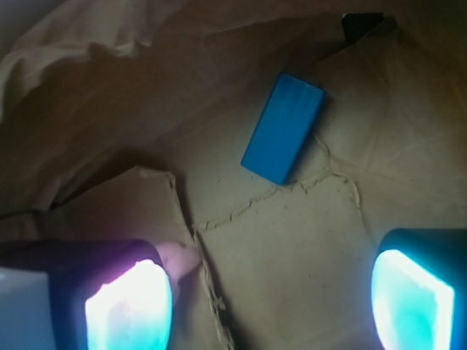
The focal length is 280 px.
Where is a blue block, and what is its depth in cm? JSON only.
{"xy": [284, 129], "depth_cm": 17.8}
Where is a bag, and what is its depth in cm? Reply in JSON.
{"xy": [407, 121], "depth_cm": 18.1}
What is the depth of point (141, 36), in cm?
9.1
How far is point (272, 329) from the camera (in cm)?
17.1
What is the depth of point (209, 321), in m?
0.173
